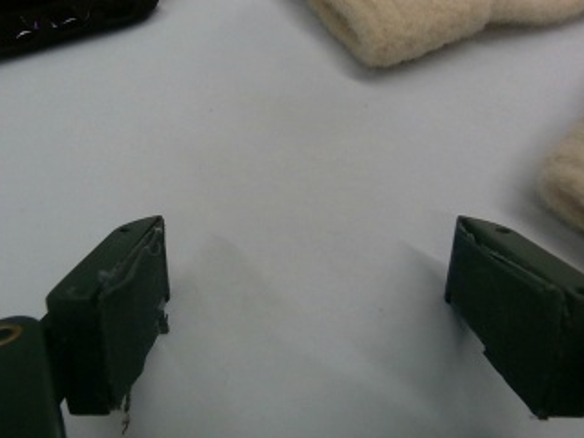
Along the camera's viewing axis, the spot at <351, 362> is 10.1 cm out.
When the spot at <550, 406> and the spot at <252, 152> are compared by camera distance, the farther is the spot at <252, 152>.
Of the spot at <528, 245> and the spot at <393, 267>, the camera is farther from the spot at <393, 267>.
The picture puts the spot at <342, 254> at a depth of 11.5 cm.
From where the picture was taken, the spot at <495, 112> is about 14.5 cm away.
